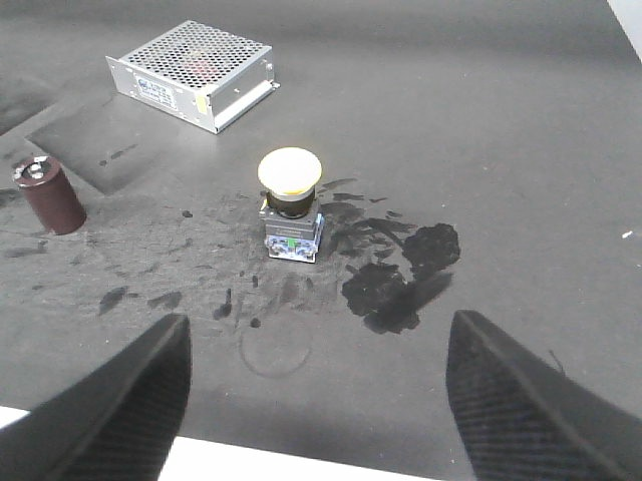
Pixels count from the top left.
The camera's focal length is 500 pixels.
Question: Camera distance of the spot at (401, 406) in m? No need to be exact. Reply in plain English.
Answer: The image puts the spot at (401, 406) at a depth of 0.28 m.

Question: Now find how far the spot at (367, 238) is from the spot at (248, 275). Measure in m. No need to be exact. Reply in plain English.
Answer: From the spot at (248, 275) to the spot at (367, 238) it is 0.09 m.

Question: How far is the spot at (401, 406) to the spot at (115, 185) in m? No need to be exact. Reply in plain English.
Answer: The spot at (401, 406) and the spot at (115, 185) sit about 0.28 m from each other.

